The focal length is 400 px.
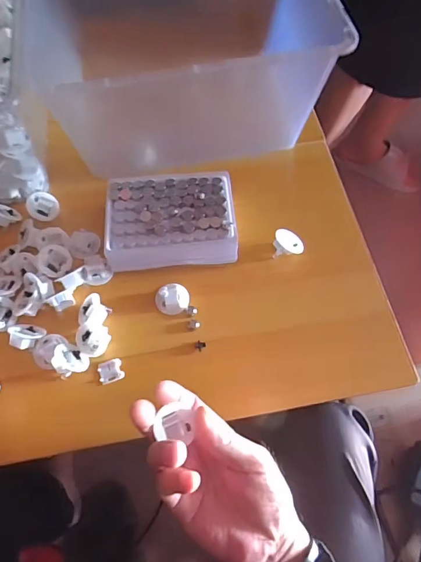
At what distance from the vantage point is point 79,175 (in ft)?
1.67

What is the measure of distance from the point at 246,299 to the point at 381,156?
750mm

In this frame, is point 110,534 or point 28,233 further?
point 110,534

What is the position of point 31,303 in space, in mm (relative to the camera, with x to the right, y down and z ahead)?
(-172, 22, 389)

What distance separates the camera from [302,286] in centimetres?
42.2

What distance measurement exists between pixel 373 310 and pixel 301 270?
81mm

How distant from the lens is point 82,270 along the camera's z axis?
409 millimetres

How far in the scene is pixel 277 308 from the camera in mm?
419

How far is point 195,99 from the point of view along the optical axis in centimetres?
45.7

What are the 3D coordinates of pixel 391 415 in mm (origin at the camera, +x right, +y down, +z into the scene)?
(239, 177, 536)

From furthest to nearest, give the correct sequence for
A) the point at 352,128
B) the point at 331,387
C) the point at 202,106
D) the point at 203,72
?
the point at 352,128, the point at 202,106, the point at 331,387, the point at 203,72

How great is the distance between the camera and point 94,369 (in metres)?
0.38

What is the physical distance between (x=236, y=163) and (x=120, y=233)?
0.18m

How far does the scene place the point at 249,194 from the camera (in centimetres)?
47.6

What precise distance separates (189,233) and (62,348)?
162mm

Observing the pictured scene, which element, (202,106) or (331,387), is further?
(202,106)

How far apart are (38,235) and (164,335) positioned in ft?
0.56

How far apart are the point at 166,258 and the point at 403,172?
0.79 m

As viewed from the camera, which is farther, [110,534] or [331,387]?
[110,534]

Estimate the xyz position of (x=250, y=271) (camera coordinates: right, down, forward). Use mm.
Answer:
(41, -10, 421)

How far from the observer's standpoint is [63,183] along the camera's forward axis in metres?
0.50

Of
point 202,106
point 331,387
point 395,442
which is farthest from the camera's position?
point 395,442

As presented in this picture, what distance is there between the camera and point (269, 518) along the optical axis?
11.44 inches
